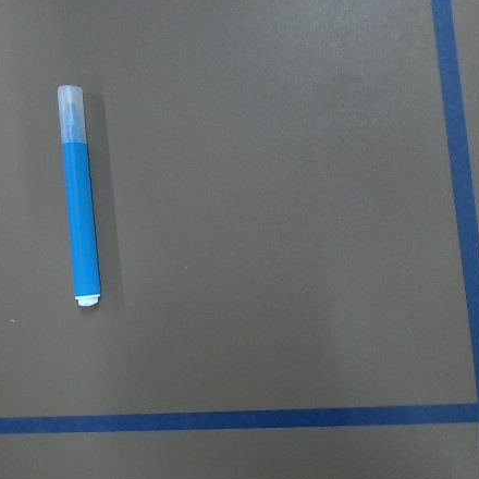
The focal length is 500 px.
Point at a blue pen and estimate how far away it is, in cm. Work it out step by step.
Pixel: (74, 146)
Edges: (69, 84), (88, 305)
Apparent span = √((88 - 69)² + (305 - 84)²) = 222 px
True span ≈ 13.5 cm
Distance = focal length · true span / apparent span = 500 · 13.5 / 222 = 30.4 cm
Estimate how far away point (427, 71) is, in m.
0.278
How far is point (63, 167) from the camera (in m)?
0.317
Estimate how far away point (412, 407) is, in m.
0.270
